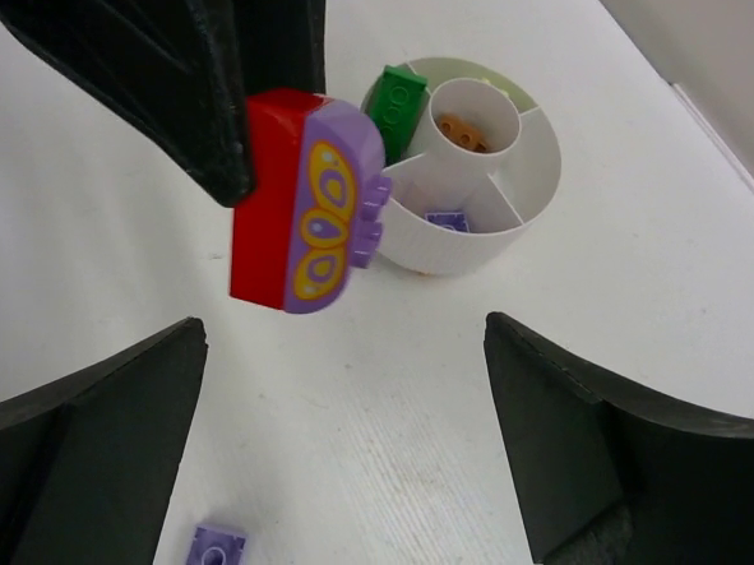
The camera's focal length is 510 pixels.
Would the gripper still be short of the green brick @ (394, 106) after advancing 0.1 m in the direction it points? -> Yes.
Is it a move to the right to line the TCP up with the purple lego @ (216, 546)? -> No.
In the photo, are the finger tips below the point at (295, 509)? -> No.
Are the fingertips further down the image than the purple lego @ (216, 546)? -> No.
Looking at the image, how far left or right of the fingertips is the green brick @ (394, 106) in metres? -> 0.029 right
